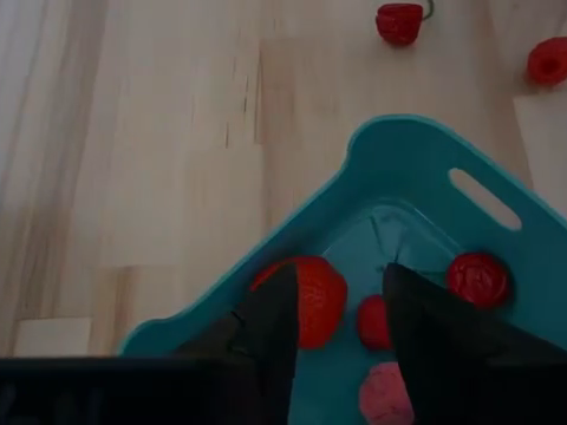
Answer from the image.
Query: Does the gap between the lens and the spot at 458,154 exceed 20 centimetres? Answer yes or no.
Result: no
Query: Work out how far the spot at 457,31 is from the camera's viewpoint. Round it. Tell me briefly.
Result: Its depth is about 22 centimetres.
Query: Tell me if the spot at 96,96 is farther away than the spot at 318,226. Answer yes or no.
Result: yes
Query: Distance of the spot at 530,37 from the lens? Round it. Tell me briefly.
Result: I'd say 21 centimetres.
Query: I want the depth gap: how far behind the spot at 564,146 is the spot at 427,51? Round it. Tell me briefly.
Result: The spot at 427,51 sits 3 centimetres further back.
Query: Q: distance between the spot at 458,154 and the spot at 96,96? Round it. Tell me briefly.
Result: Straight line: 22 centimetres.
